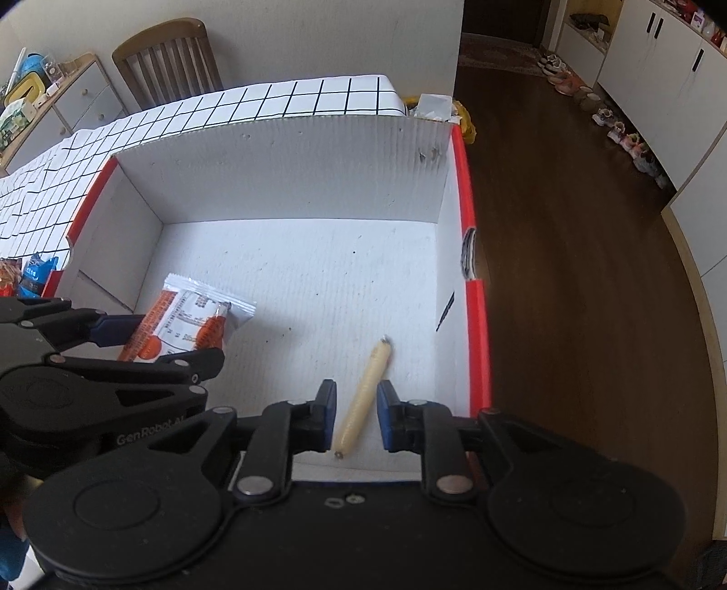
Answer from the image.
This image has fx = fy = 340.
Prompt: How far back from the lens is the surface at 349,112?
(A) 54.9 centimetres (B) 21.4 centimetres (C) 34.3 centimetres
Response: C

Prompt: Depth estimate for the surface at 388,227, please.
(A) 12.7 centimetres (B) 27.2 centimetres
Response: B

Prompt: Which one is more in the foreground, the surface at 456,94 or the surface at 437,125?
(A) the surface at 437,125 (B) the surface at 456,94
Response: A

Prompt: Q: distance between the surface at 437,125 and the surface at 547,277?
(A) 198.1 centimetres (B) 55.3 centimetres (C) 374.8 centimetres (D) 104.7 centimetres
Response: D

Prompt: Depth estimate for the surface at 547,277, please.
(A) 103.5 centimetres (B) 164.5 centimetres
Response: A

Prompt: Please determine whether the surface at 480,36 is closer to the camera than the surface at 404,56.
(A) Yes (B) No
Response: B

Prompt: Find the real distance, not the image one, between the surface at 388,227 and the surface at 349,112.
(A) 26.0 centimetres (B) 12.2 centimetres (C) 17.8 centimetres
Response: C

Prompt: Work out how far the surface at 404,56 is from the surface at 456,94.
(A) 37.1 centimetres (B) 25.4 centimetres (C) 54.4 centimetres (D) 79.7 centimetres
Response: D

